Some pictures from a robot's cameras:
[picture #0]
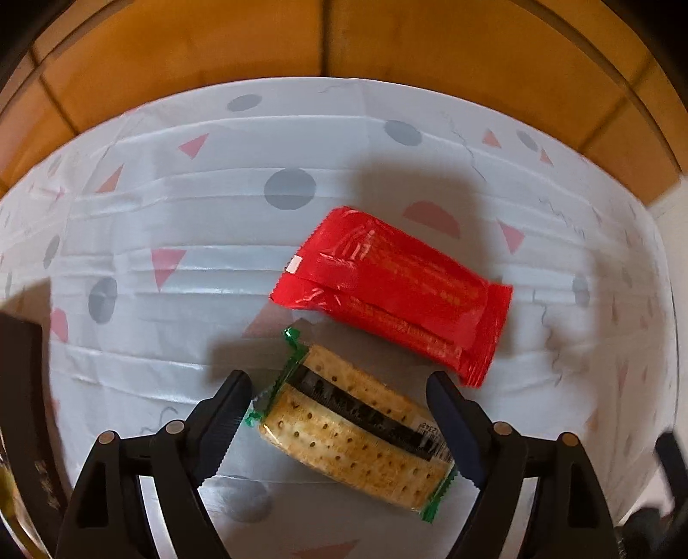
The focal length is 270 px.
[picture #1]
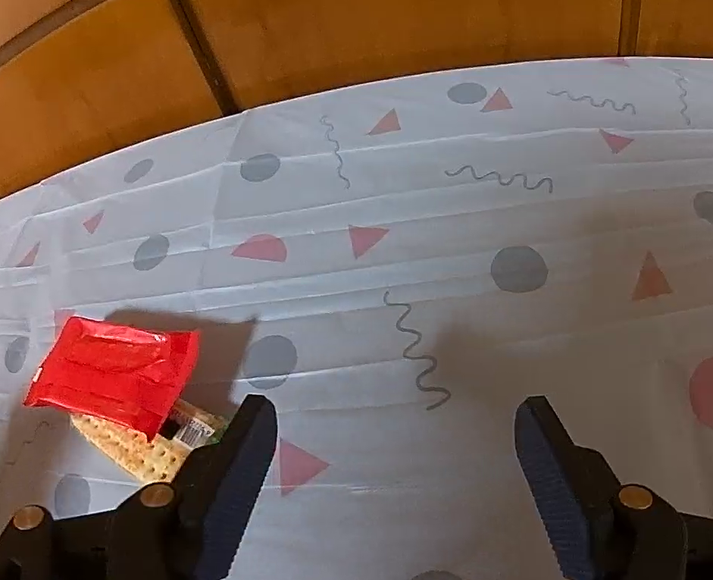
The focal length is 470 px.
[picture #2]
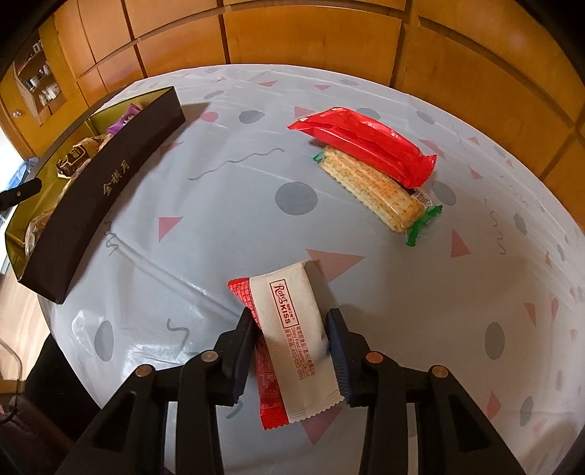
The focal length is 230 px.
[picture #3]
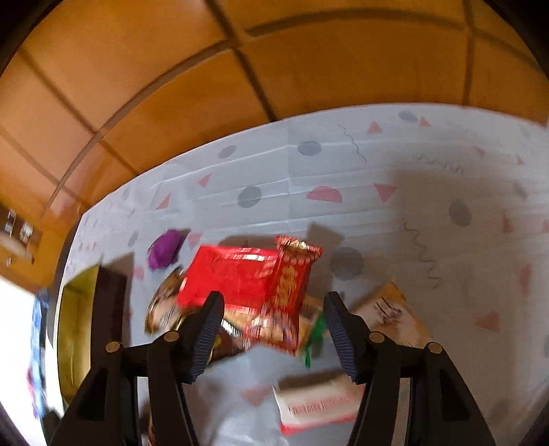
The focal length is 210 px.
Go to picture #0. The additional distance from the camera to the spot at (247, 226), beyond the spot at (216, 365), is 0.8 inches.
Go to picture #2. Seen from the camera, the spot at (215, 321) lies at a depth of 4.9 inches.
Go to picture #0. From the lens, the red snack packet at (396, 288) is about 4.8 inches away.
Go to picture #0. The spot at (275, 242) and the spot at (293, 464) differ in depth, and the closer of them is the spot at (293, 464).
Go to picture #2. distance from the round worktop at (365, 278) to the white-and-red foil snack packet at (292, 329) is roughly 2.4 inches
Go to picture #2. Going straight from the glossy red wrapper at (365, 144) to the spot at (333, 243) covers 3.1 inches.
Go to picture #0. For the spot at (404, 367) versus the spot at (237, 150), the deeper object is the spot at (237, 150).
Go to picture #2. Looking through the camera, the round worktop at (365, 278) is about 5.4 inches away.
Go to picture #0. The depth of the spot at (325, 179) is 5.8 inches.
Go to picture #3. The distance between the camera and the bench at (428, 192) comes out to 6.9 inches.
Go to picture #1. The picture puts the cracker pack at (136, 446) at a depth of 8.0 inches.
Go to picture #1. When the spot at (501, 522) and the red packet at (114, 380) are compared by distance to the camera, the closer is the spot at (501, 522).
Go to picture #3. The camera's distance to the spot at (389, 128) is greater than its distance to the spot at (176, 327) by 2.5 inches.
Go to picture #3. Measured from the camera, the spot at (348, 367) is 2.7 inches away.
